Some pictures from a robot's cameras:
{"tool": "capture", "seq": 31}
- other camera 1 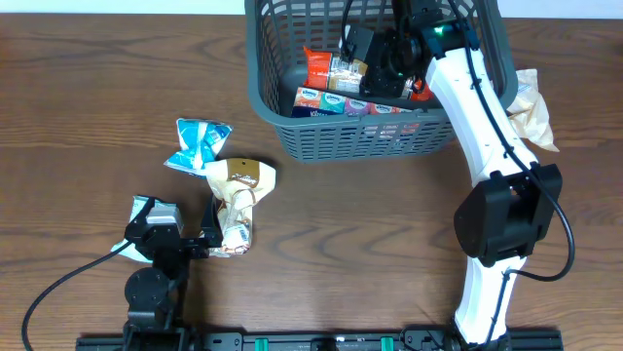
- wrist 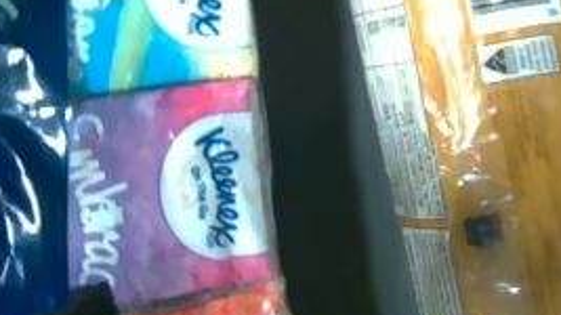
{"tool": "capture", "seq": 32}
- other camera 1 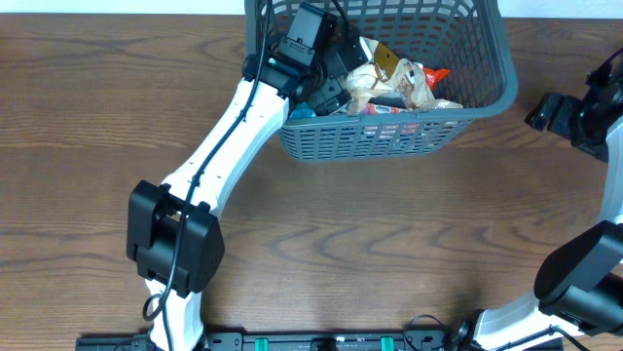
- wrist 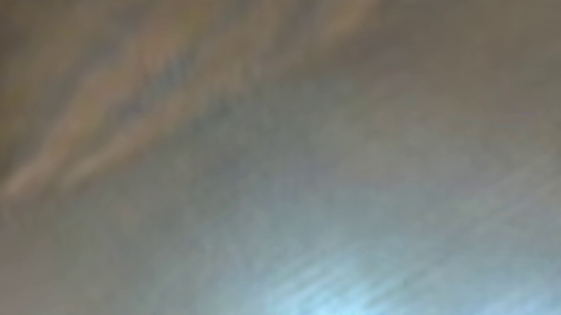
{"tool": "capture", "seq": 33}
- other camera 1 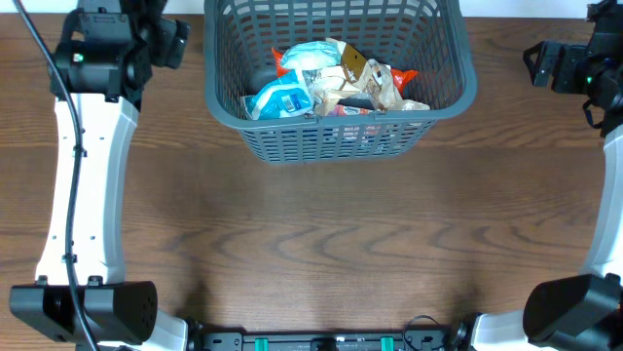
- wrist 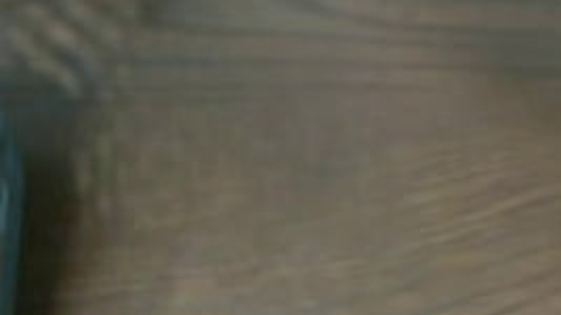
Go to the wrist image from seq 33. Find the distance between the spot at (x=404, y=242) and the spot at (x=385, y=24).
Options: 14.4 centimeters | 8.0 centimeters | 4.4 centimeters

14.4 centimeters

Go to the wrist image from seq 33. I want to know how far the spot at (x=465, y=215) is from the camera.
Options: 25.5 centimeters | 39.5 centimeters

39.5 centimeters

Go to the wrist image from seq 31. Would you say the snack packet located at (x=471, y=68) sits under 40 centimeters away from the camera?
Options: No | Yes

Yes

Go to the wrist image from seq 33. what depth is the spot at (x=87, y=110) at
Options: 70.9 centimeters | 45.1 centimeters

45.1 centimeters

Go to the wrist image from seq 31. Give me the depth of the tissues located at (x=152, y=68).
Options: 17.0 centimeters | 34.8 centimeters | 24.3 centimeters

17.0 centimeters

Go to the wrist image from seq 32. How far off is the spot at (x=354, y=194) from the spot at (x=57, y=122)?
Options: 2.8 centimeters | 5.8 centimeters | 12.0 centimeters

12.0 centimeters

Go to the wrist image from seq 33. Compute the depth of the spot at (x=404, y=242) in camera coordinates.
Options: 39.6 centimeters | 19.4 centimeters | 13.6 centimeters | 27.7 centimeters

39.6 centimeters

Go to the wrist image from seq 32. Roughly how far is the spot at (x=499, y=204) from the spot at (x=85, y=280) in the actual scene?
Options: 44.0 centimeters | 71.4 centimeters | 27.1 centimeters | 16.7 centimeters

16.7 centimeters

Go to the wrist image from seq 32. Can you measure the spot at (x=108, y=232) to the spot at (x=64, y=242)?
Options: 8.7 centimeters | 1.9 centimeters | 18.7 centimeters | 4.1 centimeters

1.9 centimeters

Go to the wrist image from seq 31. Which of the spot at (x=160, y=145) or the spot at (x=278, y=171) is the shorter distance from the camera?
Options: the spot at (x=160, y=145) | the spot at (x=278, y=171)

the spot at (x=160, y=145)

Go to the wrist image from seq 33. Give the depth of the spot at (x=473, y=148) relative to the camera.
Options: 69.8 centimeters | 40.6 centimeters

40.6 centimeters

